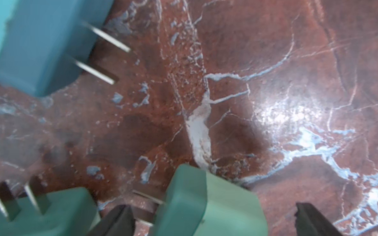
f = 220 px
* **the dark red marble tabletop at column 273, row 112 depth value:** 10.4 centimeters
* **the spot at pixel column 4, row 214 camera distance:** 10.7 centimeters
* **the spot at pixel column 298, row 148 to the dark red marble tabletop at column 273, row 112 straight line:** 2.6 centimeters
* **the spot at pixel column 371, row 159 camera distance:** 11.6 centimeters
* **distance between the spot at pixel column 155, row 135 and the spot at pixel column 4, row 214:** 7.0 centimeters
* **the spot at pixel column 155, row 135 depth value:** 10.8 centimeters
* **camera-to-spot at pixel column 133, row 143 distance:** 11.0 centimeters
